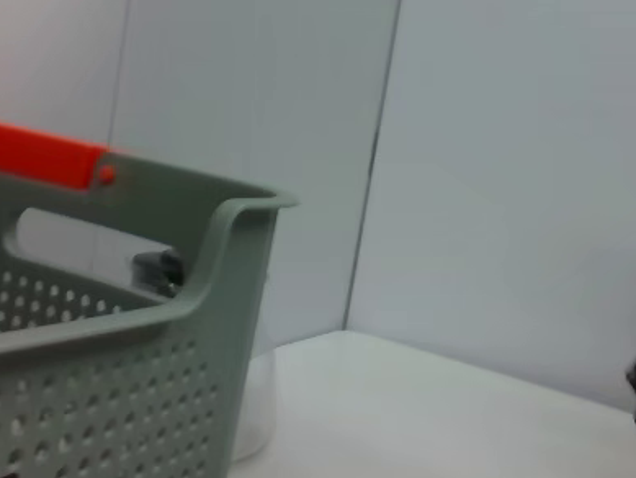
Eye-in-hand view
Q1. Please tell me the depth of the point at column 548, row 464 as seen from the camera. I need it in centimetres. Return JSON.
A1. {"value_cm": 73.2}

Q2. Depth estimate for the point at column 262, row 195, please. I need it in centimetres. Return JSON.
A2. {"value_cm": 41.6}

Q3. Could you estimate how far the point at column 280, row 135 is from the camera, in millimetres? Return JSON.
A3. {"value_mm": 863}

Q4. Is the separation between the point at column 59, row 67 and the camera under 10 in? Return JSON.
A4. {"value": false}

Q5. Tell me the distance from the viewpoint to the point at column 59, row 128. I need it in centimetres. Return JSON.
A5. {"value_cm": 63.6}

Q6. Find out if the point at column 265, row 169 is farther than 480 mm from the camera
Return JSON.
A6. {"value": true}

